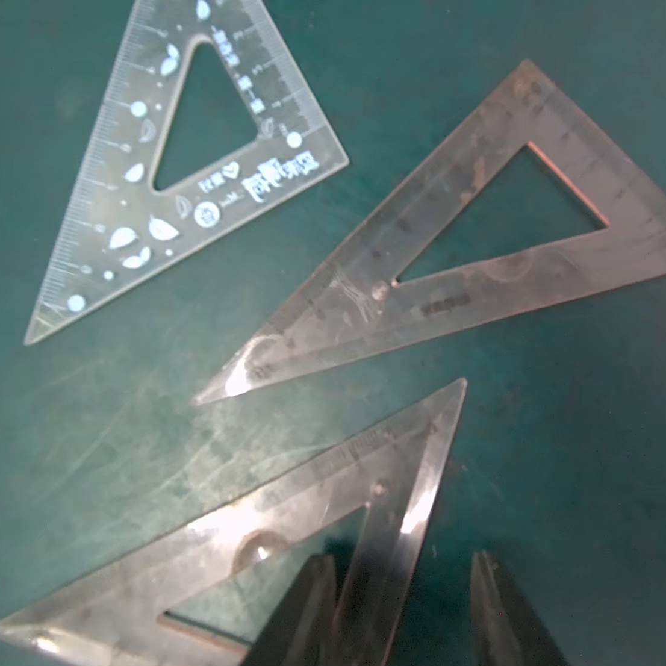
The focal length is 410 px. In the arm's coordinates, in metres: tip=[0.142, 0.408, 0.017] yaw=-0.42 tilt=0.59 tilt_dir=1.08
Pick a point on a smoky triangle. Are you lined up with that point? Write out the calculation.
Smoky triangle: at (241, 551)
Going straight down, the gripper lands at: (390, 571)
Error right in the picture: about -0.038 m
Error up in the picture: about 0.004 m
Picture right, in the arm's axes = (cos(yaw), sin(yaw)) = (cos(-0.42), sin(-0.42)) = (0.913, -0.408)
Picture up, in the arm's axes = (-sin(yaw), cos(yaw)) = (0.408, 0.913)
Move = error right * picture right + error up * picture up = -0.038 * (0.913, -0.408) + 0.004 * (0.408, 0.913) = (-0.033, 0.019) m
New position = tip + move = (0.142, 0.408) + (-0.033, 0.019) = (0.109, 0.427) m
Distance to move = sqrt((-0.033)^2 + 0.019^2) = 0.038 m
Lined up (within 0.02 m)? 0.038 >= 0.02, so no
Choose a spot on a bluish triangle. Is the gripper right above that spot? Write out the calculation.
Bluish triangle: at (127, 205)
Going straight down, the gripper lands at: (390, 571)
Error right in the picture: about -0.071 m
Error up in the picture: about 0.089 m
Picture right, in the arm's axes = (cos(yaw), sin(yaw)) = (cos(-0.42), sin(-0.42)) = (0.913, -0.408)
Picture up, in the arm's axes = (-sin(yaw), cos(yaw)) = (0.408, 0.913)
Move = error right * picture right + error up * picture up = -0.071 * (0.913, -0.408) + 0.089 * (0.408, 0.913) = (-0.029, 0.110) m
New position = tip + move = (0.142, 0.408) + (-0.029, 0.110) = (0.113, 0.518) m
Distance to move = sqrt((-0.029)^2 + 0.110^2) = 0.114 m
Lined up (within 0.02 m)? 0.114 >= 0.02, so no
